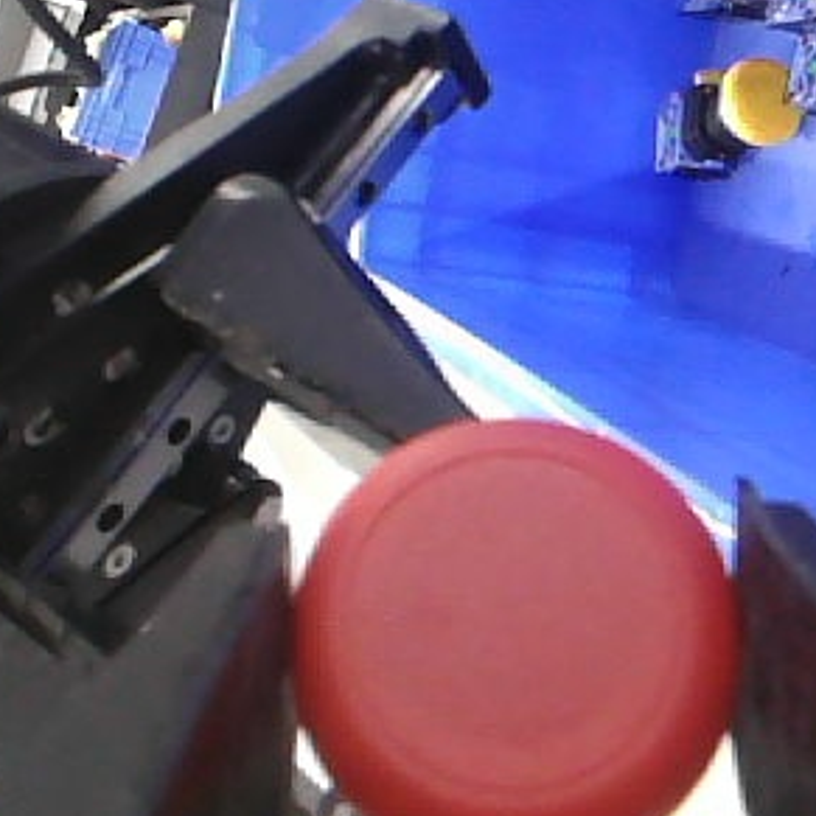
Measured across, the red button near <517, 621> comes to 0.03 m.
